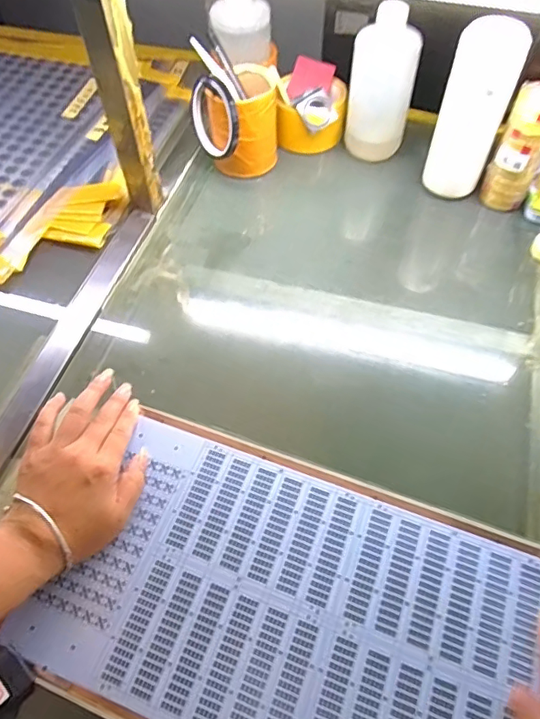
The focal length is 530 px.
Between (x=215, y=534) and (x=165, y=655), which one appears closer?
(x=165, y=655)

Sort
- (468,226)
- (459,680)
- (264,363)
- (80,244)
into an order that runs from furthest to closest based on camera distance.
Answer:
(468,226)
(80,244)
(264,363)
(459,680)

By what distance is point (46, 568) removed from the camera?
0.376 m

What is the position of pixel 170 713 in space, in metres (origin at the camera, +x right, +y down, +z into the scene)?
(-0.068, 0.244, 0.362)

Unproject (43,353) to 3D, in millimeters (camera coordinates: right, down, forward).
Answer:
(-223, -6, 518)

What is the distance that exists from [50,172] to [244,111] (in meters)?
0.259

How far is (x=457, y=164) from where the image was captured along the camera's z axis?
596 mm

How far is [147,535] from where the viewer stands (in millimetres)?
426

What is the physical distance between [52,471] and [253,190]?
44.4cm

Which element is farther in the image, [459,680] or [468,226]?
[468,226]

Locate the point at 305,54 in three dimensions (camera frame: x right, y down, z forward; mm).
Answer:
(45, -386, 666)

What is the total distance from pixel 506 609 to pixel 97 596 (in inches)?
12.19

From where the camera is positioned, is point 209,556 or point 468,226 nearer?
point 209,556

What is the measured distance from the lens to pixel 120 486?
16.65 inches

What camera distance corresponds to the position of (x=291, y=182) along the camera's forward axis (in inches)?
28.12

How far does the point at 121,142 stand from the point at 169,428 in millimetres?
307

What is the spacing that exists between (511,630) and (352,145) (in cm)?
56.0

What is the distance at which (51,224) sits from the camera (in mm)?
606

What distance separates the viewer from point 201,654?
0.381 meters

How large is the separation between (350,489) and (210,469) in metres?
0.121

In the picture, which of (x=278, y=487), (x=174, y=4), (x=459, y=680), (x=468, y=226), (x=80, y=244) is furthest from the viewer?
(x=174, y=4)

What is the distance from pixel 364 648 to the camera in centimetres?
38.2

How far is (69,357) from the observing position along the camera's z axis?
522mm
